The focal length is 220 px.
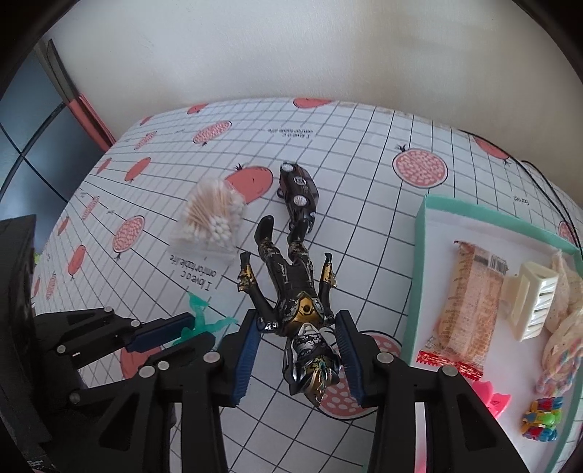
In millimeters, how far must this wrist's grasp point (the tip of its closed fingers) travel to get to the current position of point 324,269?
34

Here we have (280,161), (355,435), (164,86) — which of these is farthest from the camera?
(164,86)

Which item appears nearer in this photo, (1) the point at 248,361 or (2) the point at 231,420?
(1) the point at 248,361

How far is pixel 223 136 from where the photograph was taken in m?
0.304

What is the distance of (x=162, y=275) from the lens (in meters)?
0.206

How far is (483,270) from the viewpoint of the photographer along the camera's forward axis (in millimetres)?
118

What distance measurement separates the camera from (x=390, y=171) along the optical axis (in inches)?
8.21

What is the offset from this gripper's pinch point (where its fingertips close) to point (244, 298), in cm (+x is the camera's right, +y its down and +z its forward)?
(-4.3, -0.2, 4.8)

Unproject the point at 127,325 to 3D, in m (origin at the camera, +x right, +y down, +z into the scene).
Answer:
(-0.114, 0.047, 0.116)

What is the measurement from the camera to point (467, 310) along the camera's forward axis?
11.3 centimetres

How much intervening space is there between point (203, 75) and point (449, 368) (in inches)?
26.92

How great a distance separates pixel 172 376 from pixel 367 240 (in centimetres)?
16.6

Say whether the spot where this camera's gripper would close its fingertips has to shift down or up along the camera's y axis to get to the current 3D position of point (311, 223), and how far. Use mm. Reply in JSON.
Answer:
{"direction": "up", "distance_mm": 62}

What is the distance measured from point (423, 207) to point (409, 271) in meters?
0.051

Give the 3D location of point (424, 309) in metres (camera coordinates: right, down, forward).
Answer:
(0.094, 0.039, 0.141)

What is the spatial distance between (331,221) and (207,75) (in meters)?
0.543

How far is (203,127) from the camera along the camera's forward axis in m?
0.343

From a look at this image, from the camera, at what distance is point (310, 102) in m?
0.303

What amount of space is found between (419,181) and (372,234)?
0.286 ft

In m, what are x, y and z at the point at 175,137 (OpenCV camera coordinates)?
(-0.241, -0.240, 0.358)

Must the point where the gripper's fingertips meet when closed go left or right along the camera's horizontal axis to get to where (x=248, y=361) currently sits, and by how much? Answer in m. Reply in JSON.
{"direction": "left", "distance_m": 0.021}

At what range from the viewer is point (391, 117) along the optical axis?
9.94 inches

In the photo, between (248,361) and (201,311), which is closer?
(248,361)

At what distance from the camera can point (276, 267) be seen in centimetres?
11.9

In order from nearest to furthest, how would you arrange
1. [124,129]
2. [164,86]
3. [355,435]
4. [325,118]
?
1. [355,435]
2. [325,118]
3. [164,86]
4. [124,129]

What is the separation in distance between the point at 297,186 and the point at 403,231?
0.325 feet

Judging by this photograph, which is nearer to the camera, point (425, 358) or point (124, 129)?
point (425, 358)
